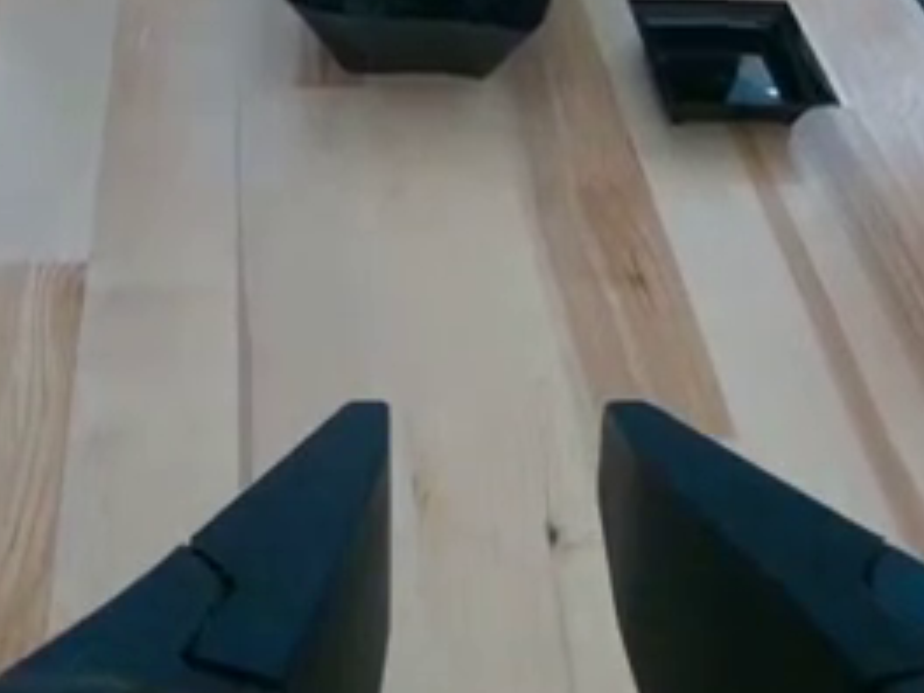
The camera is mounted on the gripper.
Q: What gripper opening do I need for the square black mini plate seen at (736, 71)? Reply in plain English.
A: The width across the square black mini plate seen at (736, 71) works out to 5.9 centimeters.
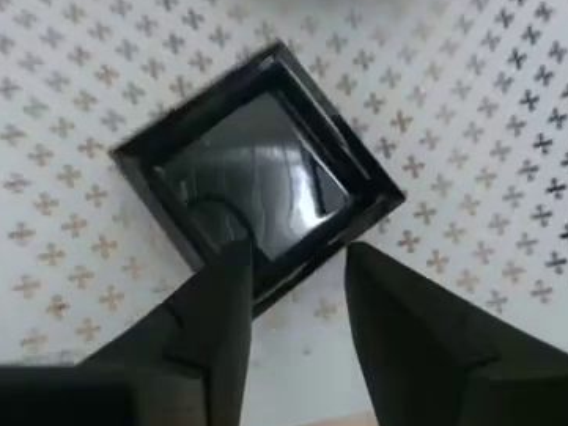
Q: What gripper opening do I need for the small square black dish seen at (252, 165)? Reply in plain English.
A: The width across the small square black dish seen at (252, 165) works out to 6.3 centimeters.
